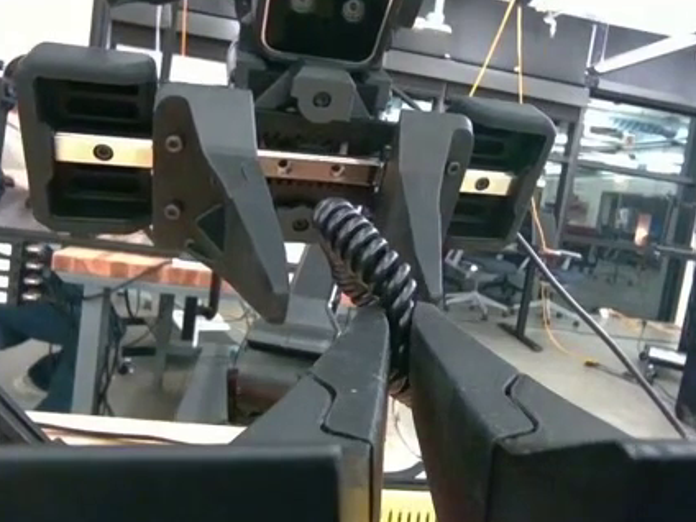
Which is nearer to the camera, would you say: point (64,186) or point (247,199)? Tell me briefly.
Point (247,199), by the look of it.
Could you estimate how far point (393,299) is from the camera (meters)? Tell me briefly.
The depth is 0.101 meters.
Give the depth of point (146,212) relative to the camera. [meters] Tell me briefly.
That's 0.189 meters.
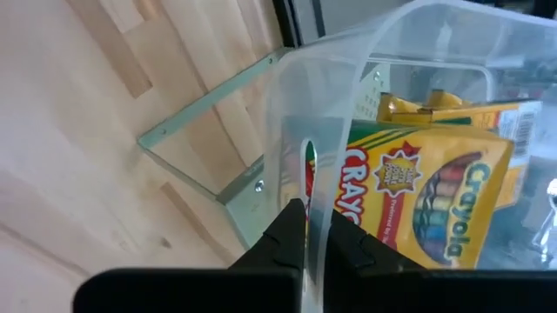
Which is nearer to the camera, would you say: point (434,147) or point (156,214)? Tell me briefly.
Point (434,147), by the look of it.
Could you estimate how far point (43,286) is from the camera (meters)? Tell me briefly.
The depth is 0.260 meters.
Give the depth of point (532,289) relative to the camera. [meters] Tell me briefly.
That's 0.035 meters.
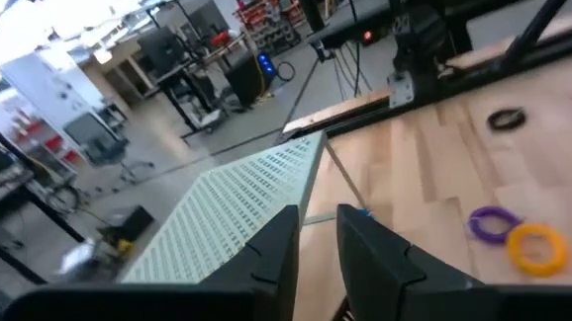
Which is nearer to the camera, would you say: point (346,32) or point (526,59)? Tell me briefly.
Point (526,59), by the look of it.
Could you estimate how far point (156,119) is from the camera (meters)? Tell me briefly.
The depth is 5.703 meters.
Give the depth of point (138,189) relative to the camera. [meters] Tell me briefly.
That's 4.362 meters.
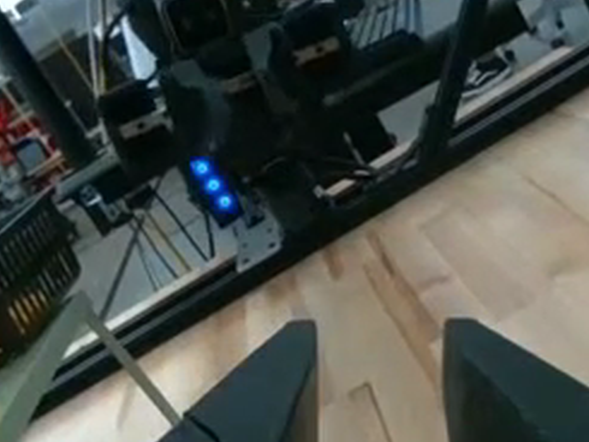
Which is nearer to the camera, would you say: point (246,219) or point (215,1)? Tell me briefly.
Point (215,1), by the look of it.
Could you estimate how far point (258,373) is from the camera (meters)? Tell me briefly.
The depth is 0.085 meters.
Give the depth of point (405,248) relative to the camera. [meters] Tell me briefly.
That's 0.668 meters.
